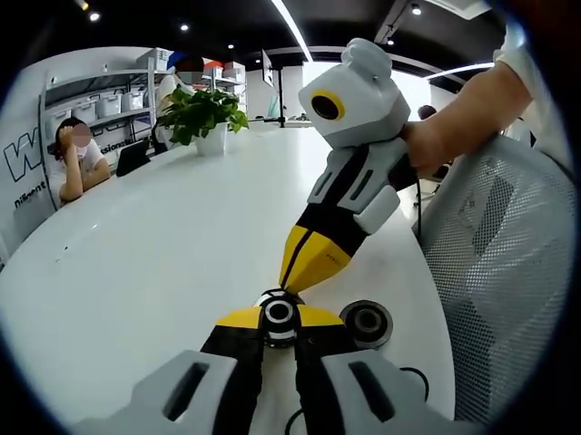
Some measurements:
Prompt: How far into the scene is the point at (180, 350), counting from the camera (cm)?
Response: 10.4 cm

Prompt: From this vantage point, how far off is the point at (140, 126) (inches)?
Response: 76.8 in

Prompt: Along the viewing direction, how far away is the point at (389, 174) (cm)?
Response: 10.6 cm

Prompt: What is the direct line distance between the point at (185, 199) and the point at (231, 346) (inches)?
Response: 13.2 in

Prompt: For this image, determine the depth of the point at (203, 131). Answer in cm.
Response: 62.2 cm

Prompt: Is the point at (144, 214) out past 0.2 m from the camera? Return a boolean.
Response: True

